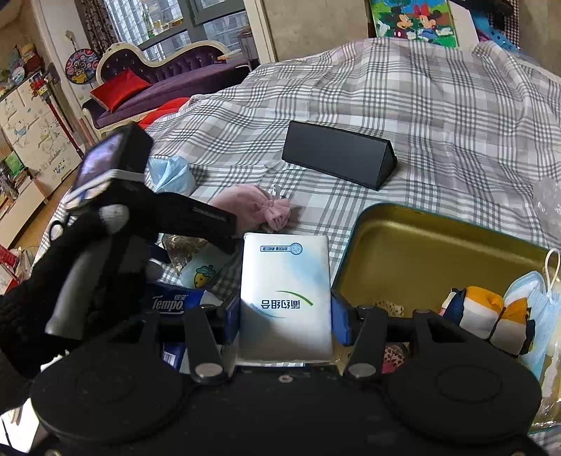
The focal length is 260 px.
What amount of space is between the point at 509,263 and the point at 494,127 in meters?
0.319

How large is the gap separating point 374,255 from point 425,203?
0.348 feet

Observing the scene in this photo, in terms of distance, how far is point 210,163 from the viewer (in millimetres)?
474

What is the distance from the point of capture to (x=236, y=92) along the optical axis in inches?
23.81

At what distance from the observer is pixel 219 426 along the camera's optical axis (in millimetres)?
39

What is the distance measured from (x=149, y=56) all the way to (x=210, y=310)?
9.042 feet

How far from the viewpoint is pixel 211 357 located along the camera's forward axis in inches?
2.39

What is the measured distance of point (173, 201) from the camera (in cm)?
21.1

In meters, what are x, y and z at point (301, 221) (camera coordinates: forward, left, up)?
(0.320, -0.017, 0.011)

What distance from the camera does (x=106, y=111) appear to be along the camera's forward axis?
1.614 meters

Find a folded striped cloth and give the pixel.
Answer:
(487, 316)

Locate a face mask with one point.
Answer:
(540,302)

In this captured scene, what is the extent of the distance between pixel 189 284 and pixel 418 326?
0.867ft

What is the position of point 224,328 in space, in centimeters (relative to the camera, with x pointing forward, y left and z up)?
(9.3, 2.4, -3.7)

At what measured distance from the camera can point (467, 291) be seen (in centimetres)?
18.1

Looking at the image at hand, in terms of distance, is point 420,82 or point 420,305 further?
point 420,82

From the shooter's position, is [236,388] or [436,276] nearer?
[236,388]

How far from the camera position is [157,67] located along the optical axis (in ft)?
5.561

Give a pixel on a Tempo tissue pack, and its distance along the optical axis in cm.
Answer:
(172, 302), 21.6 cm

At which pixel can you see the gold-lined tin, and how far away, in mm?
(421, 246), 255 mm

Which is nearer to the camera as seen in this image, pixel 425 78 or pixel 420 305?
pixel 420 305

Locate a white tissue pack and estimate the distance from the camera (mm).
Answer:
(286,281), 126 mm
